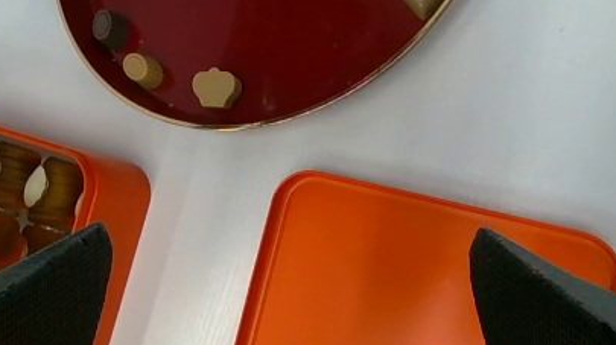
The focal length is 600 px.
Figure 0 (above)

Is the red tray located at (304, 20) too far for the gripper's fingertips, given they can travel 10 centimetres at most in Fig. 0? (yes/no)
yes
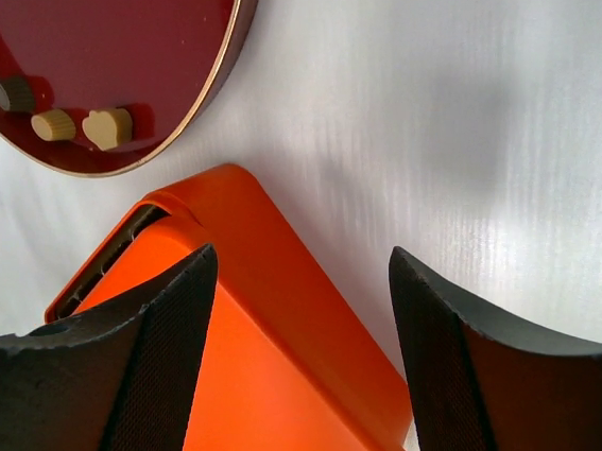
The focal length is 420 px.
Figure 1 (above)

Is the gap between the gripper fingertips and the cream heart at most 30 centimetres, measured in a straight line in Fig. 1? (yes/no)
yes
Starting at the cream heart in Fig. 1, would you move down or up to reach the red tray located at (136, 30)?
up
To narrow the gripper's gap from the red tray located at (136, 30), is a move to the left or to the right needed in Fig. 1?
left
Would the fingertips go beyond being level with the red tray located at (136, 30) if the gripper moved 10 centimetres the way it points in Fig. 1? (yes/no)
no
